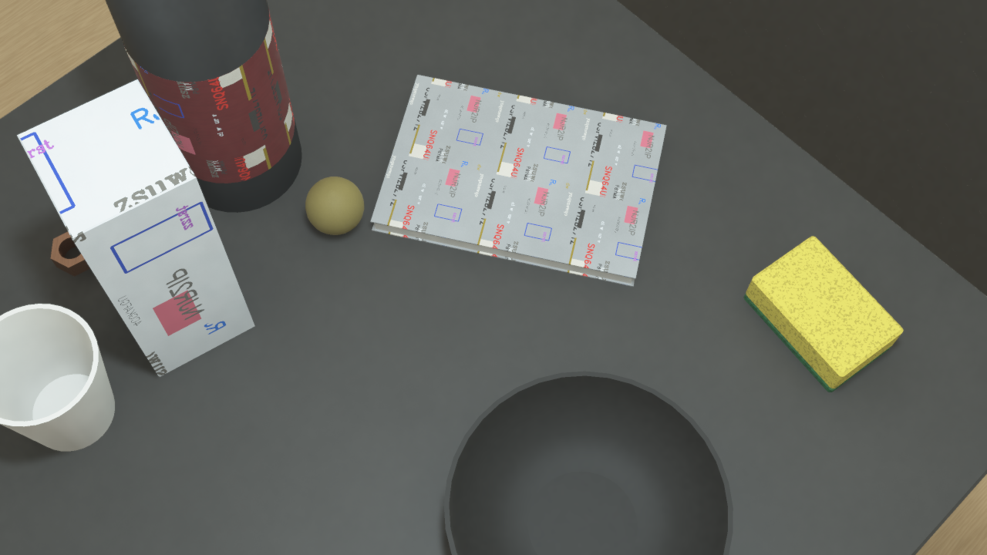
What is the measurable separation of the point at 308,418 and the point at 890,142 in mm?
719

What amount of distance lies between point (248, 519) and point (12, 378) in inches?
6.69

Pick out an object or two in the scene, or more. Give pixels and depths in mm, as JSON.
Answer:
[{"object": "sponge", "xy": [822, 314], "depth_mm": 782}, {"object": "ball", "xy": [335, 206], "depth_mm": 805}]

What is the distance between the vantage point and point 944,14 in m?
1.055

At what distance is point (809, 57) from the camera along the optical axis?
4.034 ft

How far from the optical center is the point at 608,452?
0.765m

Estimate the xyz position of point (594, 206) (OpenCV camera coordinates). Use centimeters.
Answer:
(7.0, -4.9, 83.5)

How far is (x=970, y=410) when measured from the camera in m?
0.788

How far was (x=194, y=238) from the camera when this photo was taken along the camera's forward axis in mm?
679

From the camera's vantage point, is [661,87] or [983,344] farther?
[661,87]

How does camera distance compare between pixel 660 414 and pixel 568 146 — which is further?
pixel 568 146

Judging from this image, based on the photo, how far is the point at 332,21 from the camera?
918 millimetres

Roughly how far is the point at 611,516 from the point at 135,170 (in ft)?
1.149

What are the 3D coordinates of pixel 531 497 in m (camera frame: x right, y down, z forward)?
(0.024, 0.137, 0.753)

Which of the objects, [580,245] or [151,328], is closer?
[151,328]

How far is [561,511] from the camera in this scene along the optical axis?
74.9 centimetres

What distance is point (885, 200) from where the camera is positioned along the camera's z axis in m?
1.287

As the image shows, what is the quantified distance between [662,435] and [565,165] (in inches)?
8.24
